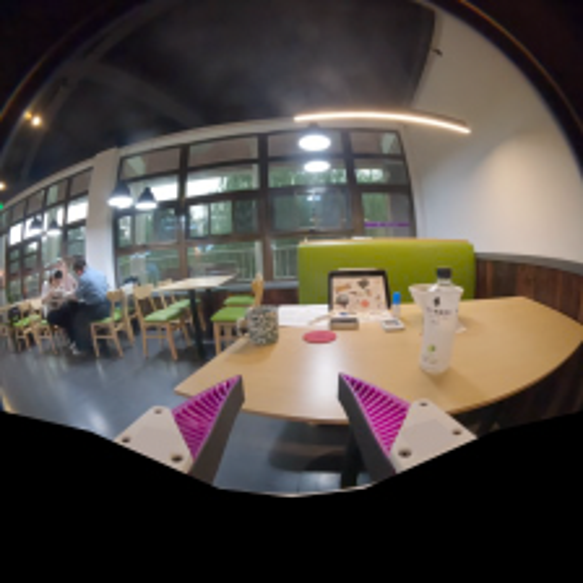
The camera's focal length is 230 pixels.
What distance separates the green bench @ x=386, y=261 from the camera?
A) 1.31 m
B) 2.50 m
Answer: A
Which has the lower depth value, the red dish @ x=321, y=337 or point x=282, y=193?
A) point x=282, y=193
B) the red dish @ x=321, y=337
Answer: B
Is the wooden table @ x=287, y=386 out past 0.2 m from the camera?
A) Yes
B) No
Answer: A
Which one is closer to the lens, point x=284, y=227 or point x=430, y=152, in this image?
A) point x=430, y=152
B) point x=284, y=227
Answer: A
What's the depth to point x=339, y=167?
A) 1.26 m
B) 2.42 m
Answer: B
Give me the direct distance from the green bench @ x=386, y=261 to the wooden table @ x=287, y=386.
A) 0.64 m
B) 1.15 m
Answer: B
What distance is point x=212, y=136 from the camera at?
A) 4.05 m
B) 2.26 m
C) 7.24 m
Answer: B
